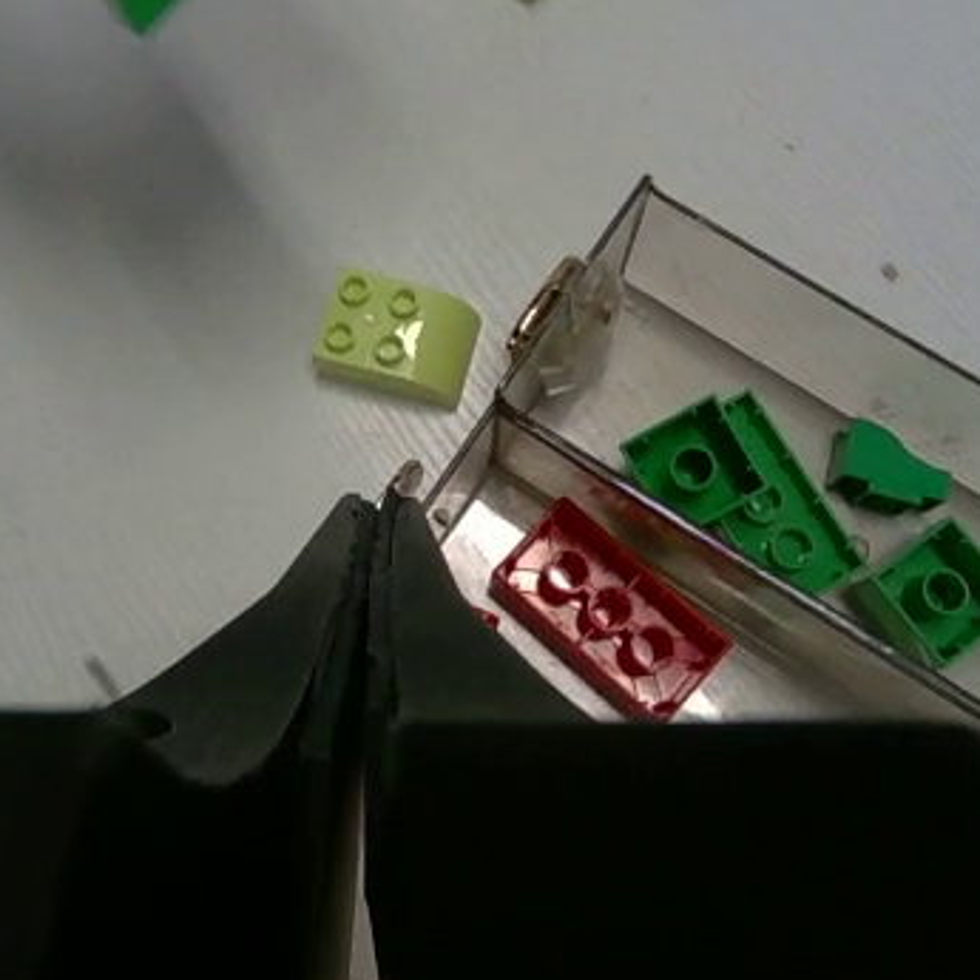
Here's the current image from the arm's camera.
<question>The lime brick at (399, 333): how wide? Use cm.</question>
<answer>~4.9 centimeters</answer>
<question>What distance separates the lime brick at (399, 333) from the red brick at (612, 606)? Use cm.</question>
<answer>~10.5 centimeters</answer>
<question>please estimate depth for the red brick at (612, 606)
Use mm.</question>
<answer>~326 millimeters</answer>
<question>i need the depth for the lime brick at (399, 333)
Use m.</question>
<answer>~0.349 meters</answer>
